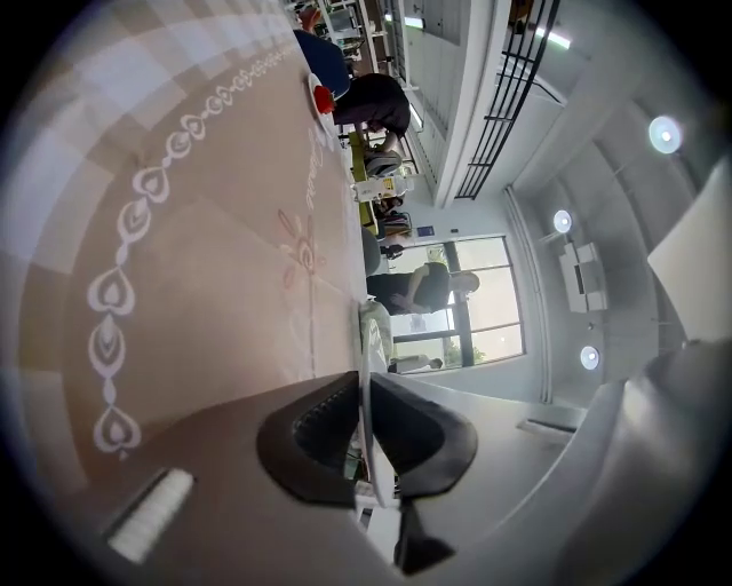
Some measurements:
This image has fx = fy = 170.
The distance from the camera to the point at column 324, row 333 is 208 mm.
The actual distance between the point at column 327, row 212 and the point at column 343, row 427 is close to 288 mm.
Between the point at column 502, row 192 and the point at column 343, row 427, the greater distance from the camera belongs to the point at column 502, row 192.
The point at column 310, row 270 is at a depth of 194 mm.
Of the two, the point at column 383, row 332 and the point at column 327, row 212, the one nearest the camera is the point at column 327, row 212.
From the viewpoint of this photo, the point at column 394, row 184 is 463 mm away.
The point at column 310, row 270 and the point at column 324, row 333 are 79 mm apart.
